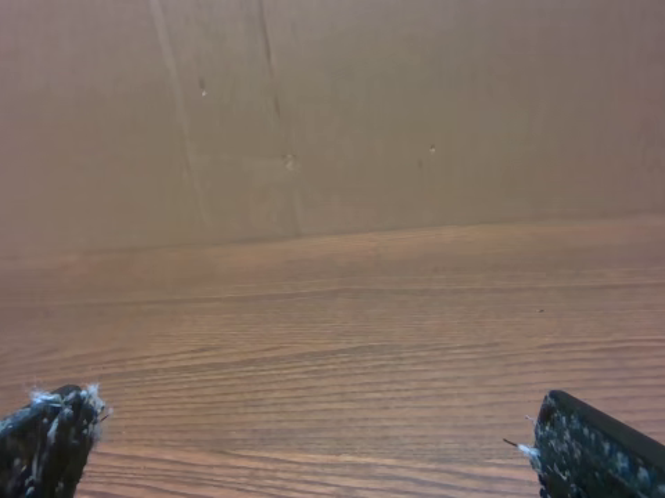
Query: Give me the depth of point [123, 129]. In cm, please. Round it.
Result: 63cm
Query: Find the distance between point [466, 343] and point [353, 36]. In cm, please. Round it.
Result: 38cm
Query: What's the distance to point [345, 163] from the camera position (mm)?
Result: 612mm
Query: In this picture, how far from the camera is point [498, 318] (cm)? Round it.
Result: 42cm
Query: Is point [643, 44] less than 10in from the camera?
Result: No
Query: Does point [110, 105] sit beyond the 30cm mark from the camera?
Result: Yes
